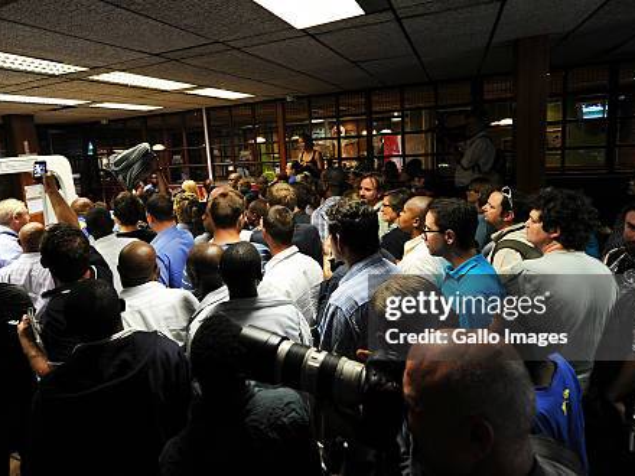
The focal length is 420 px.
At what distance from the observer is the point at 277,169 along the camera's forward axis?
27.8 feet

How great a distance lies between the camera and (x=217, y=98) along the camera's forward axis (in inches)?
276

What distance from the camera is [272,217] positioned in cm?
229

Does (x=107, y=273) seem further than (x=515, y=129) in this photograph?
No

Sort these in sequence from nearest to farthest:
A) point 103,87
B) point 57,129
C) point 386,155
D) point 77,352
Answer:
1. point 77,352
2. point 103,87
3. point 386,155
4. point 57,129

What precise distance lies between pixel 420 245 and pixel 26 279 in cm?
221

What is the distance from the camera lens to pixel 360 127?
25.0 ft

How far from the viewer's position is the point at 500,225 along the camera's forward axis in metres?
2.94

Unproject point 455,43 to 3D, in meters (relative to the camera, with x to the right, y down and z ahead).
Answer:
(1.31, -1.86, 4.13)

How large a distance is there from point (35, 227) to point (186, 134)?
7.25m

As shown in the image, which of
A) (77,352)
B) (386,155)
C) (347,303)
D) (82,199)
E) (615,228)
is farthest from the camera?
(386,155)

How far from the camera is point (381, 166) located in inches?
298

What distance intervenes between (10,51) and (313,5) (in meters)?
2.31

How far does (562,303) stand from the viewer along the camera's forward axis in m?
1.79

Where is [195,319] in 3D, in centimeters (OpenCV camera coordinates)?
(-50, 34, 169)

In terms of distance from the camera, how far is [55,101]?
574 cm

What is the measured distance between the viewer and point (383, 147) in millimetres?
7502

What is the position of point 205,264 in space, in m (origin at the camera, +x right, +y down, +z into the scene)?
(-0.54, 0.13, 1.99)

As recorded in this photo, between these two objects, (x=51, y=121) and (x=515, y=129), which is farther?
(x=51, y=121)

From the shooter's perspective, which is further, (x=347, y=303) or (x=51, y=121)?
(x=51, y=121)

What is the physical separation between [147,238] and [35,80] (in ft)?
8.34

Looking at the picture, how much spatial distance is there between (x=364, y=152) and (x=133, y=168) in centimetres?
471

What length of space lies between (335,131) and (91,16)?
221 inches
